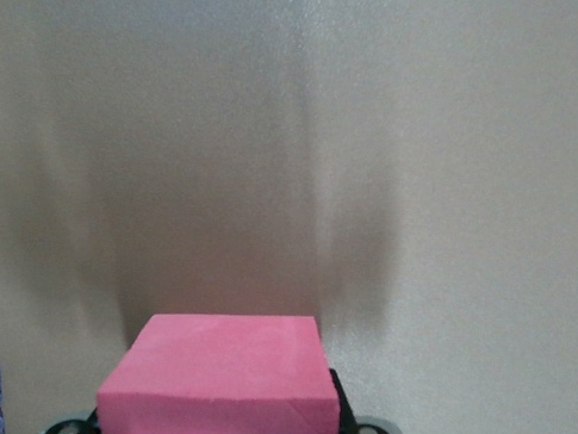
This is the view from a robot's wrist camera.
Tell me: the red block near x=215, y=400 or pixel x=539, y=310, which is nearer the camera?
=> the red block near x=215, y=400
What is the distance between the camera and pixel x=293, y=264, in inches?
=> ~6.5 inches
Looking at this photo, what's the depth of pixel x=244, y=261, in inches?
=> ~6.5 inches
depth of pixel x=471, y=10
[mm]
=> ~154 millimetres
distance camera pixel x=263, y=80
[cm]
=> ~15.5 centimetres
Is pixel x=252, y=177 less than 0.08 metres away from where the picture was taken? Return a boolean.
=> false
